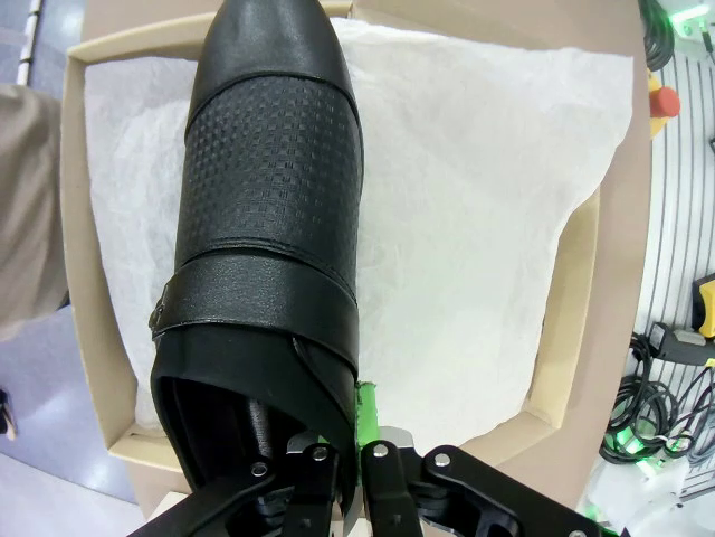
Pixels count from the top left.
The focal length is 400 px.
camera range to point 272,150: 12 centimeters
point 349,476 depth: 11 centimeters
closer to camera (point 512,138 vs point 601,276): point 512,138
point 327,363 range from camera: 11 centimeters
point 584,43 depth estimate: 26 centimeters
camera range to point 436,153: 24 centimeters
